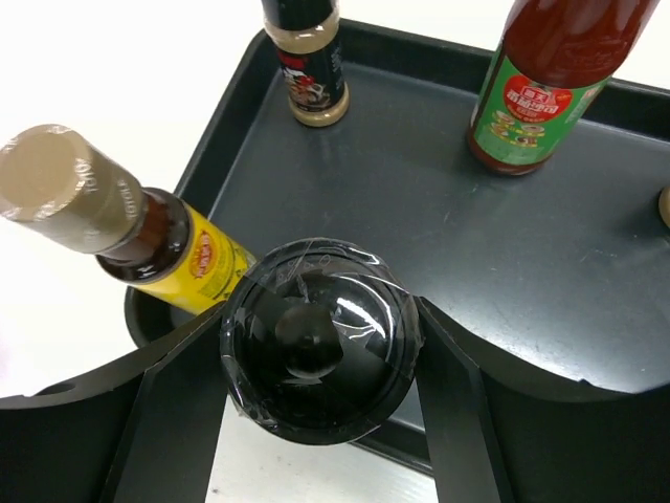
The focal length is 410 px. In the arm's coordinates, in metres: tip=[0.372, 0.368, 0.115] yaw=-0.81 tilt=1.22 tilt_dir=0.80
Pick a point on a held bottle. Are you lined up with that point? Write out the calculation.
Held bottle: at (315, 346)
Going straight down, the gripper lands at: (323, 308)
Error right in the picture ≈ 0.003 m
Error up in the picture ≈ -0.018 m
Picture right, in the arm's axes = (cos(yaw), sin(yaw)) = (cos(-0.81), sin(-0.81)) = (0.689, -0.724)
Picture up, in the arm's axes = (-sin(yaw), cos(yaw)) = (0.724, 0.689)
Move = error right × picture right + error up × picture up = 0.003 × (0.689, -0.724) + (-0.018) × (0.724, 0.689) = (-0.011, -0.015) m
Target = tip + move = (0.372, 0.368) + (-0.011, -0.015) = (0.361, 0.353) m
Distance to move = √((-0.011)² + (-0.015)²) = 0.019 m
Lined up (within 0.02 m)? 0.019 < 0.02, so yes
